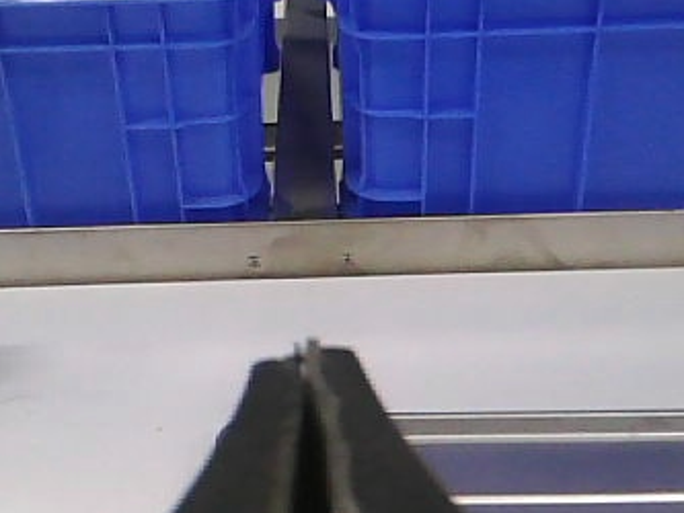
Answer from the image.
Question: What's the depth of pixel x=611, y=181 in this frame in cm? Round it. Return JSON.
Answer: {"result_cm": 60}

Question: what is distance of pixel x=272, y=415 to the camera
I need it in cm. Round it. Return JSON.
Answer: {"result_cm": 10}

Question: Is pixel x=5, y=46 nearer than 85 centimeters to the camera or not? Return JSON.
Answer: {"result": true}

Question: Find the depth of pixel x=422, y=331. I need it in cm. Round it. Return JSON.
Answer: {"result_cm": 55}

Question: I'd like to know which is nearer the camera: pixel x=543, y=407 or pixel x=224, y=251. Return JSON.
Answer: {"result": "pixel x=543, y=407"}

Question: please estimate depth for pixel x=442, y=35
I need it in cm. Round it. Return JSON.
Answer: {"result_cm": 54}

